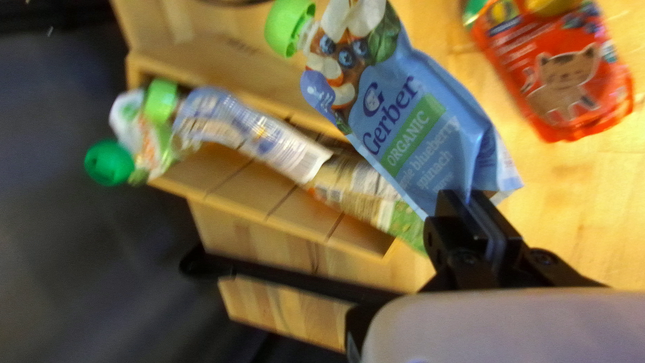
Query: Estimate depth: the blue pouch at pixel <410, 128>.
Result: 15.5cm.
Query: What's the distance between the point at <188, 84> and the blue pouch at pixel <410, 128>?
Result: 19.1cm.
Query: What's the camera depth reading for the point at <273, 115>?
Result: 28.1cm.
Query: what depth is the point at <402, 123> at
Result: 15.8cm.
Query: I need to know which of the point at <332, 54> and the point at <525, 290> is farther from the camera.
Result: The point at <332, 54>.
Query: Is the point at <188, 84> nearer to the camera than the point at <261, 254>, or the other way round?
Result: The point at <188, 84>.
